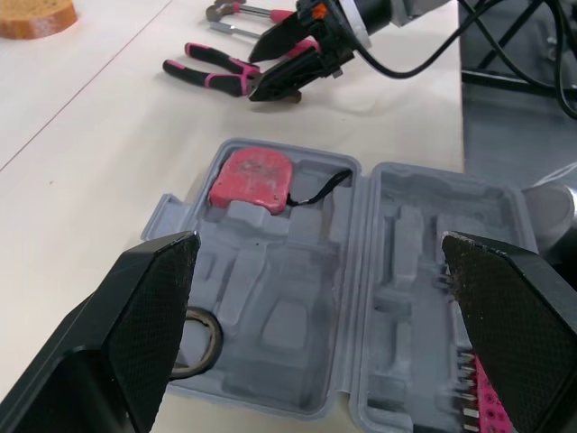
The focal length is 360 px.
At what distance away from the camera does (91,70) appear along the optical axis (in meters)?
0.411

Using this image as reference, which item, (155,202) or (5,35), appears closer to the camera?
(155,202)

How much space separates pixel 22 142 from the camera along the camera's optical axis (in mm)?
335

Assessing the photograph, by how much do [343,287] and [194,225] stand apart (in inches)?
4.53

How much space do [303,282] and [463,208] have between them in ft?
0.481

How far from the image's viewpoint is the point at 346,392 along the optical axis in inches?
7.88

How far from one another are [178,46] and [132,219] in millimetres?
273

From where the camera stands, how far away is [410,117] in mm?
365

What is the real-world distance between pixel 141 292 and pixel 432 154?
318 millimetres

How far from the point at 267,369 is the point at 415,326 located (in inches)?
3.83

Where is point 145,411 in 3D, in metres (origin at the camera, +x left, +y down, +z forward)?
(0.028, 0.038, 0.067)

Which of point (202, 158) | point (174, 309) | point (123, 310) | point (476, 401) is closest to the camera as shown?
point (123, 310)

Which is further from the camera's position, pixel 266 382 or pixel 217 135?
pixel 217 135

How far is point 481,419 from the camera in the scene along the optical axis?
190 millimetres

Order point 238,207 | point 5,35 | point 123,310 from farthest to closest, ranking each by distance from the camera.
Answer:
point 5,35 → point 238,207 → point 123,310

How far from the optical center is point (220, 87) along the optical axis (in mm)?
370

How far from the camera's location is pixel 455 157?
12.98 inches

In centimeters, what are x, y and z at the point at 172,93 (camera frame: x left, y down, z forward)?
(12.8, -13.4, 38.3)

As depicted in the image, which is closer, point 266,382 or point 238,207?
point 266,382

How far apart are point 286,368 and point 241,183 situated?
0.138m

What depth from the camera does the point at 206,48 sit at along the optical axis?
0.395 m

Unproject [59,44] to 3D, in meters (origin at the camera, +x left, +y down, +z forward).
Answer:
(0.295, -0.219, 0.446)

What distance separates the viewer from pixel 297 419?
0.592 ft
